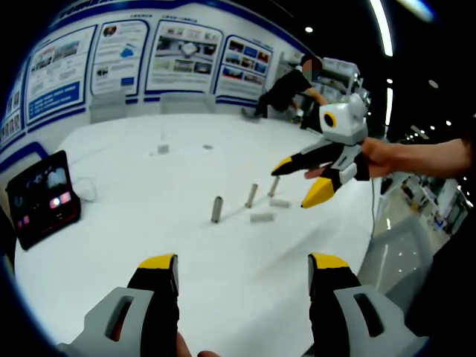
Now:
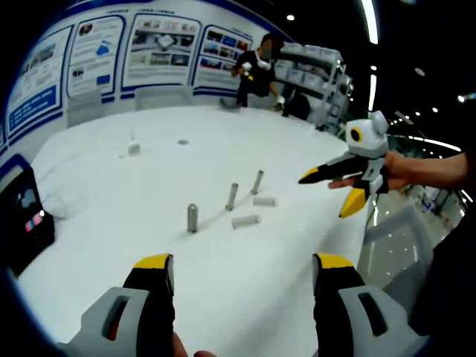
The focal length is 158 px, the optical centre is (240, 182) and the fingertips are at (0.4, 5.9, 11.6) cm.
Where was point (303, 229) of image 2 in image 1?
[312, 229]
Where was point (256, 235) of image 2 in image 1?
[271, 231]
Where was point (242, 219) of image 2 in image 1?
[259, 215]
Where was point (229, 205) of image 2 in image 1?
[248, 203]
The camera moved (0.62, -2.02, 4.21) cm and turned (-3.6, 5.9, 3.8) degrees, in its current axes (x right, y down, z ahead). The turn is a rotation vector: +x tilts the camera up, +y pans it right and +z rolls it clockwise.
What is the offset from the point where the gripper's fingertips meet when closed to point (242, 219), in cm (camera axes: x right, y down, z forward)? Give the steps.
Same point in image 1: (259, 215)
Lens distortion: small
Without the rotation = (259, 215) rotated by (3.6, -5.9, -3.8) degrees = (244, 204)
Disparity in y = 204 - 219 = -15 px
Pixels from centre = 204 - 182 = 22 px
Depth = (focal length × move down - pixels from centre × move ahead) / disparity = (158 × (-2.02) - 22 × 4.21) / (-15) = (-319.16 - 92.62) / (-15) = -411.78 / (-15) = 27.5 cm
Right of the camera ≈ 0.3 cm
Down from the camera ≈ 6.6 cm
Offset = (right, down, depth) - fingertips = (0.3, 6.6, 27.5) - (0.4, 5.9, 11.6) = (-0.1, 0.7, 15.9) cm
Between the fingers? no
